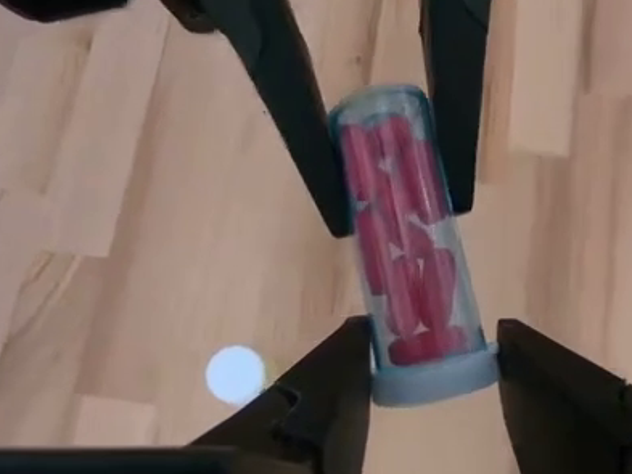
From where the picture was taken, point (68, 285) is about 322 mm away.
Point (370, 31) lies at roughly 346 mm from the camera.
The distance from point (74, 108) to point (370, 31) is 195 mm.
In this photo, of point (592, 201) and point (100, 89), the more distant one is point (100, 89).
